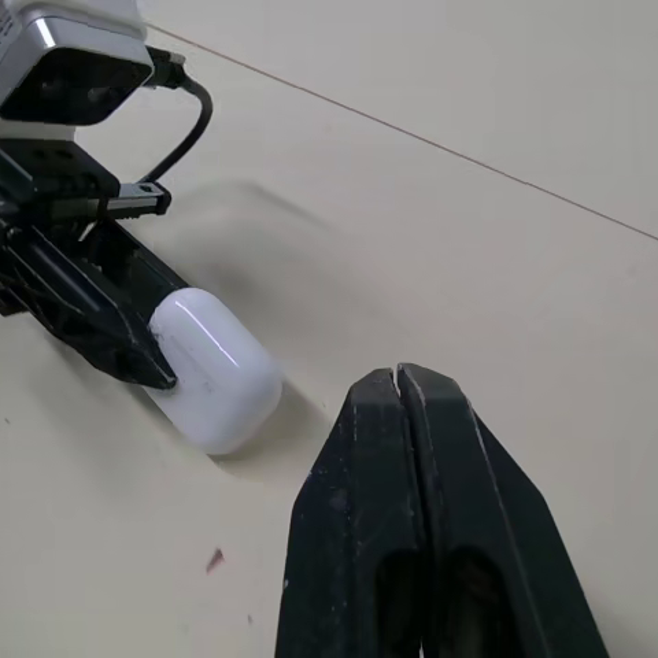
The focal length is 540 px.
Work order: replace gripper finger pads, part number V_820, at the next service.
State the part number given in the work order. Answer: V_820
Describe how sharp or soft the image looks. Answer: slightly soft
Estimate the case at x=217, y=368's real width, not how big it looks in the image. Write numbers in words. Answer: five centimetres
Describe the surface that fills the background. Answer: a plain, pale cream surface
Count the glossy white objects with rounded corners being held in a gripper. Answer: one
